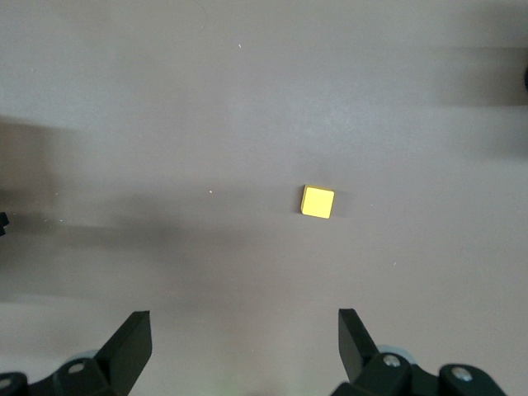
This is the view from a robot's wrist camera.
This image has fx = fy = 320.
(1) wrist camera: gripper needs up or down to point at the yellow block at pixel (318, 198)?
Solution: up
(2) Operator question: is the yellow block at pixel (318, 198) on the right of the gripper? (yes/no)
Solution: yes
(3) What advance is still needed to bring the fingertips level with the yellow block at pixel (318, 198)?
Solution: 411 millimeters
